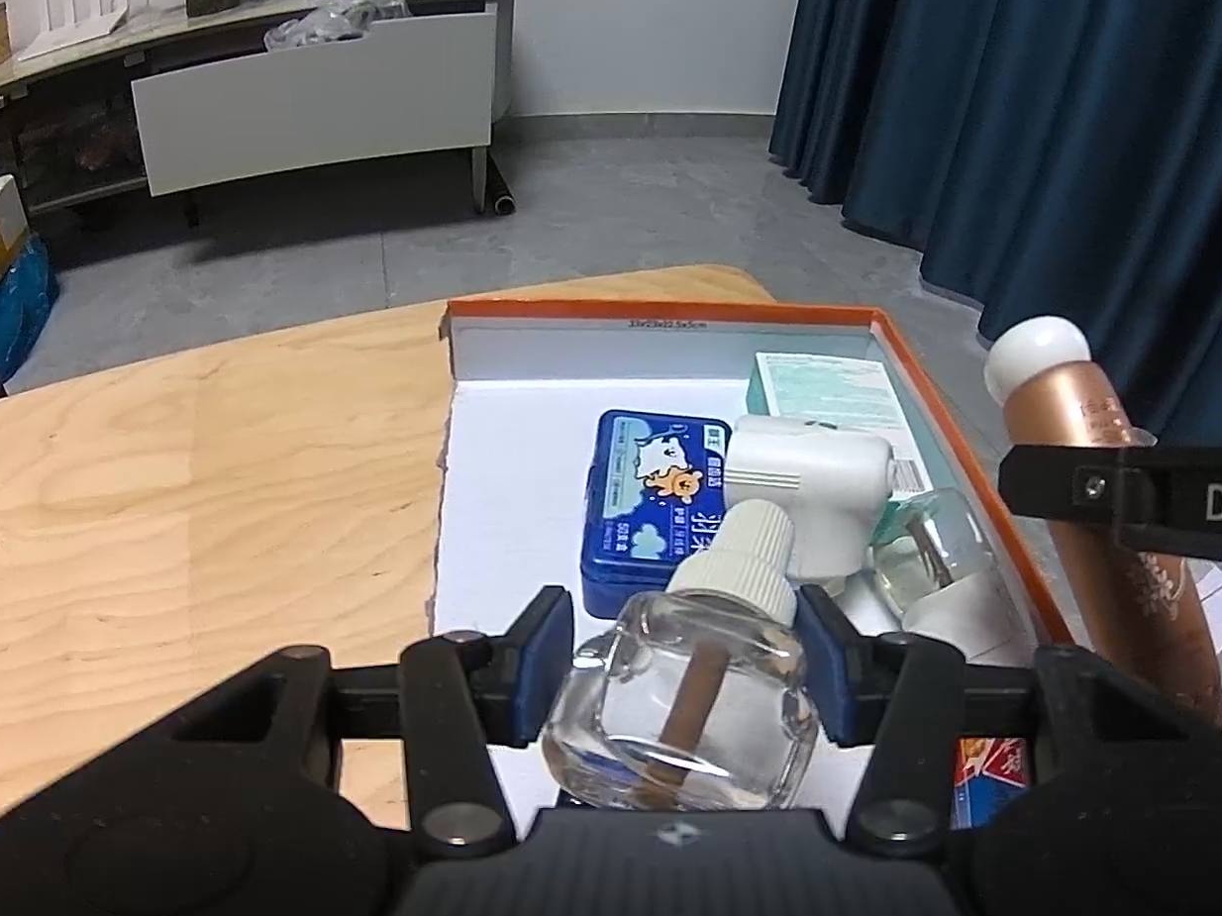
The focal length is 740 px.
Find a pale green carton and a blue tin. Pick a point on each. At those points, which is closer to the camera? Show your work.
Pale green carton: pixel (825, 378), depth ≈ 36.1 cm
Blue tin: pixel (632, 512), depth ≈ 27.8 cm
Comparison: 27.8 < 36.1
Closer: blue tin
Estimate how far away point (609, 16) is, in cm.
150.7
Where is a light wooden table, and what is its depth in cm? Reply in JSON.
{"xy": [161, 512], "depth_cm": 28.4}
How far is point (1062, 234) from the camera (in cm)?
106.1
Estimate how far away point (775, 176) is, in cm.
169.5
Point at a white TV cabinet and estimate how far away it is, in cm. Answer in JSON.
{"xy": [310, 96], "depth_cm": 97.6}
